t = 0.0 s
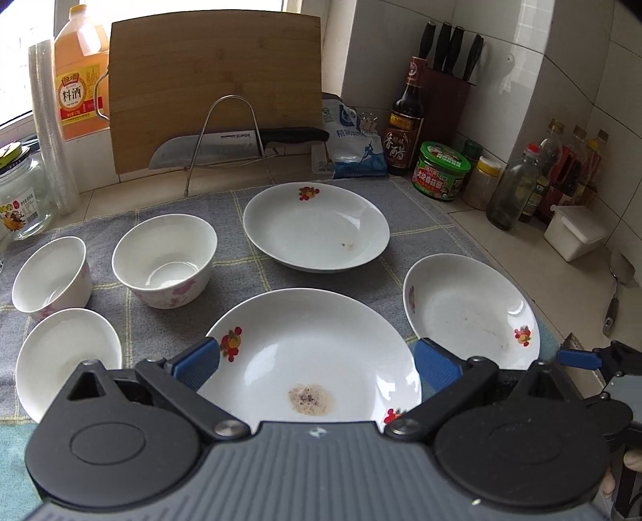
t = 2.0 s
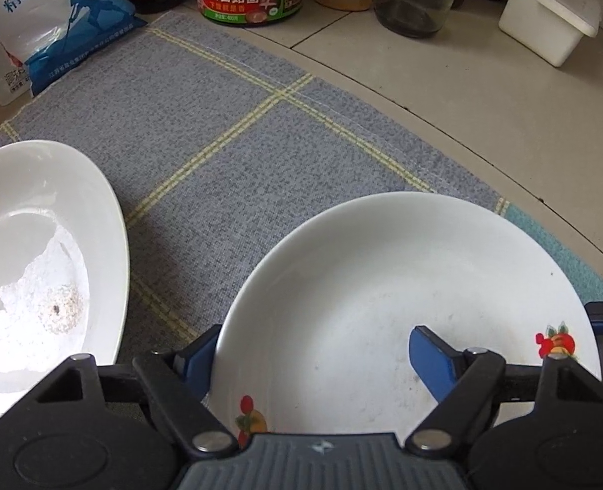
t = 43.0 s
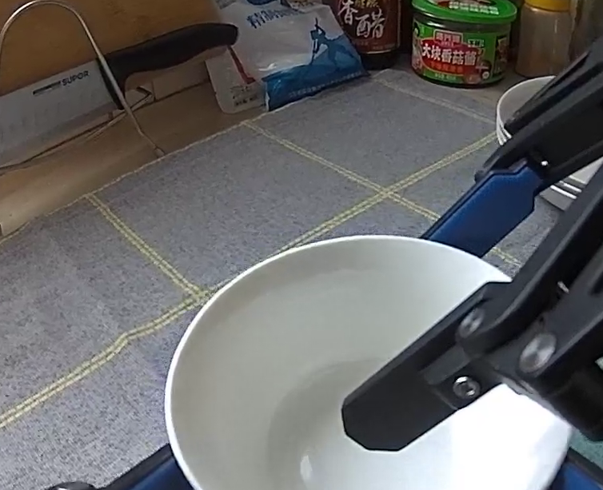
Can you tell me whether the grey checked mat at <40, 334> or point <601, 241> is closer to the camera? point <601, 241>
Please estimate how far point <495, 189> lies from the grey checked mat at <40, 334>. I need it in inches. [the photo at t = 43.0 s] 10.1 inches
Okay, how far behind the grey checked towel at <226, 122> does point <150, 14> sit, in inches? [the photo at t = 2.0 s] 2.2 inches
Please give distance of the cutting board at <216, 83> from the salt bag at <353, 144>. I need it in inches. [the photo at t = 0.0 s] 10.3 inches
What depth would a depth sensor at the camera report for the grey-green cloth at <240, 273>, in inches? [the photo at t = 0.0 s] 12.9 inches
